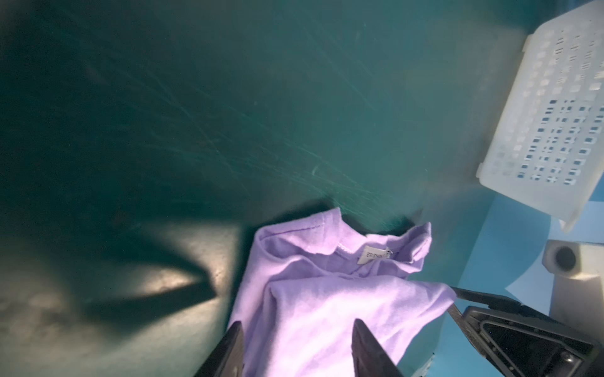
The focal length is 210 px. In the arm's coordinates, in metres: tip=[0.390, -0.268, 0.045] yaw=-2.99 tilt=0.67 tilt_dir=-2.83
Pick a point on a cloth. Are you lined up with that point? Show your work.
Cloth: at (326, 310)
Going straight down, the gripper lands at: (282, 307)
Gap right in the picture ≈ 0.027 m
Gap up in the picture ≈ -0.016 m
Picture right, in the arm's axes = (cos(yaw), sin(yaw)) = (cos(-2.99), sin(-2.99)) = (-0.989, -0.151)
Picture up, in the arm's axes = (-sin(yaw), cos(yaw)) = (0.151, -0.989)
Move = gap right × picture right + gap up × picture up = 0.027 × (-0.989, -0.151) + (-0.016) × (0.151, -0.989) = (-0.029, 0.012) m
New position = tip + move = (0.390, -0.268) + (-0.029, 0.012) = (0.361, -0.256) m
Length of the move = √((-0.029)² + 0.012²) = 0.031 m
Lined up (within 0.02 m)? 0.031 ≥ 0.02, so no
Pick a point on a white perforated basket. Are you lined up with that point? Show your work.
White perforated basket: at (549, 114)
Going straight down, the gripper lands at: (282, 307)
Gap right in the picture ≈ 0.350 m
Gap up in the picture ≈ 0.082 m
Picture right, in the arm's axes = (cos(yaw), sin(yaw)) = (cos(-2.99), sin(-2.99)) = (-0.989, -0.151)
Picture up, in the arm's axes = (-sin(yaw), cos(yaw)) = (0.151, -0.989)
Move = gap right × picture right + gap up × picture up = 0.350 × (-0.989, -0.151) + 0.082 × (0.151, -0.989) = (-0.334, -0.134) m
New position = tip + move = (0.390, -0.268) + (-0.334, -0.134) = (0.056, -0.402) m
Length of the move = √((-0.334)² + (-0.134)²) = 0.360 m
Lined up (within 0.02 m)? 0.360 ≥ 0.02, so no
